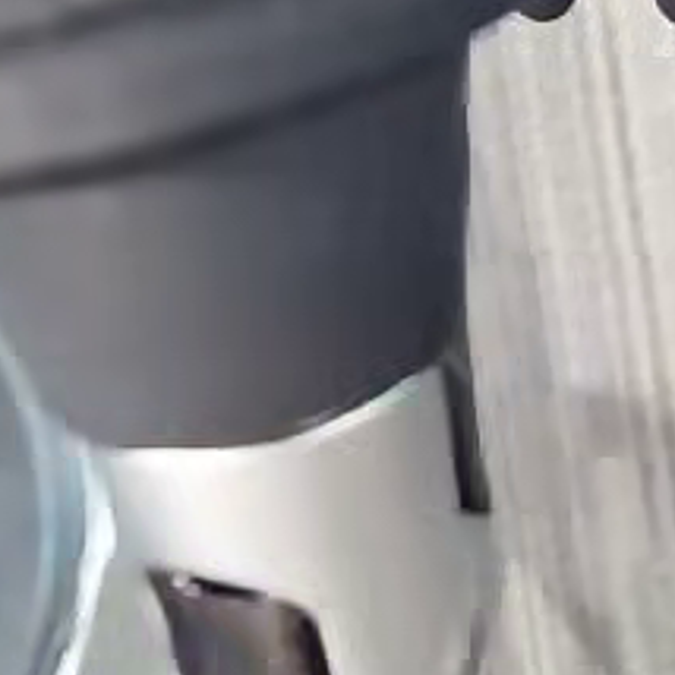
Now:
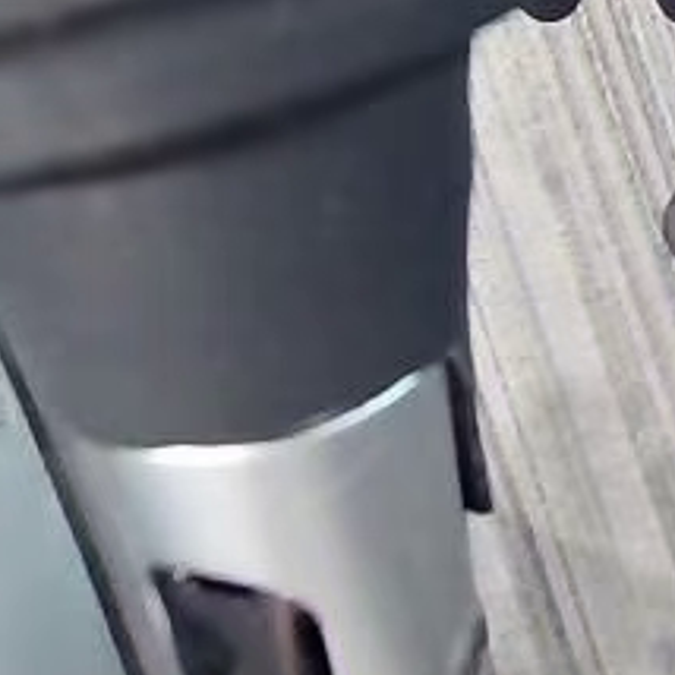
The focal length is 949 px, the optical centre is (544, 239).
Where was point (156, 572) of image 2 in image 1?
on the gripper
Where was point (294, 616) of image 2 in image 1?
on the gripper
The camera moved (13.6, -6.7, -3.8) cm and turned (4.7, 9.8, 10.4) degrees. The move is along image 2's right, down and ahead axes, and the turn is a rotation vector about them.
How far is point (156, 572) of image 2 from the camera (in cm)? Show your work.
In image 1: it moves with the camera, so can't triangulate
Depth by eye ~ 6.2 cm
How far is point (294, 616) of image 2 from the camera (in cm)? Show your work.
In image 1: it moves with the camera, so can't triangulate
Depth by eye ~ 6.1 cm
